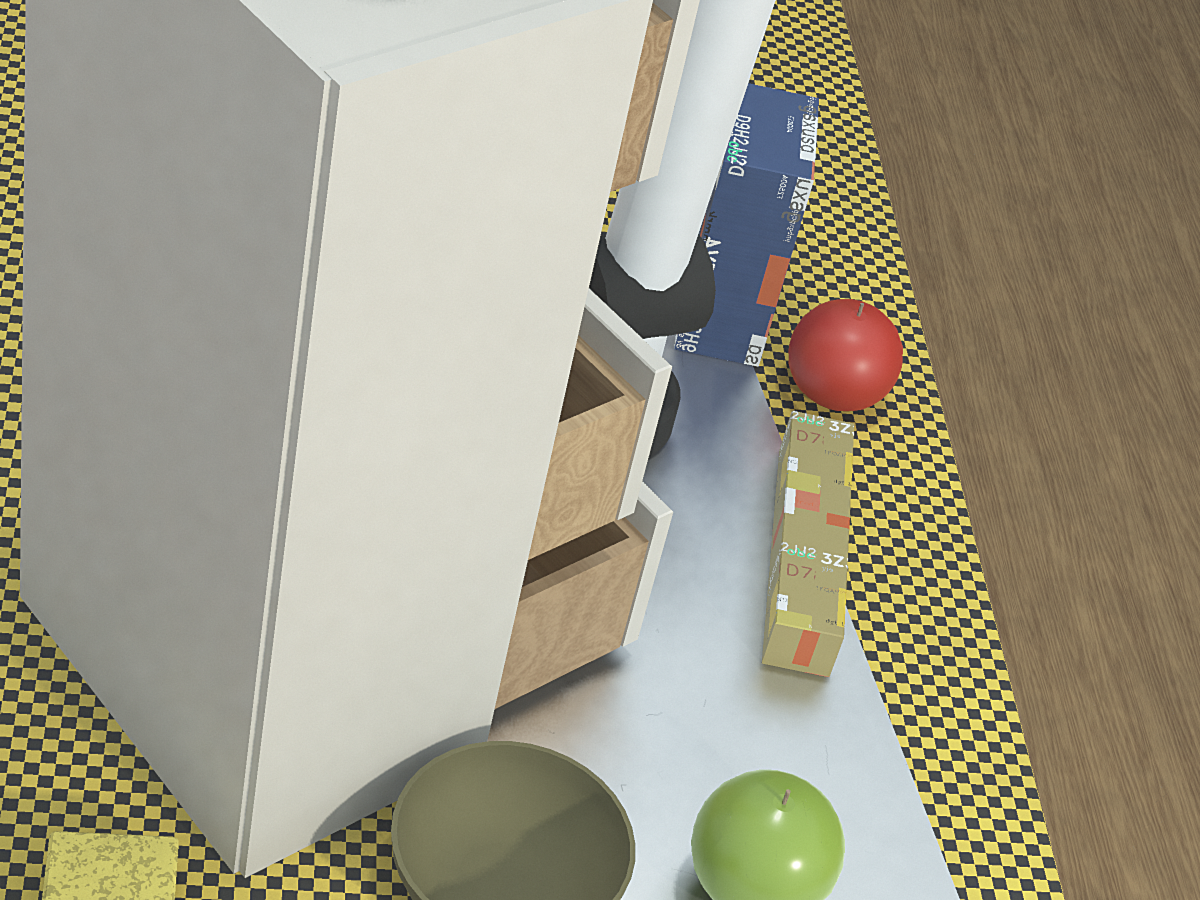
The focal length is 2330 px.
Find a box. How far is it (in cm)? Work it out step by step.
Position in the image: (755, 220)
Endpoints: (711, 356), (790, 92)
Size in the image = sqrt((790 - 711)**2 + (356 - 92)**2) = 276 px
True size ~ 19.0 cm
Depth = focal length * true size / size in the image = 2330 * 19.0 / 276 = 160.4 cm
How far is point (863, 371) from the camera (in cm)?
157.2
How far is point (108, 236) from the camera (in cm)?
110.7
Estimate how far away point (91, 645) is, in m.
1.305
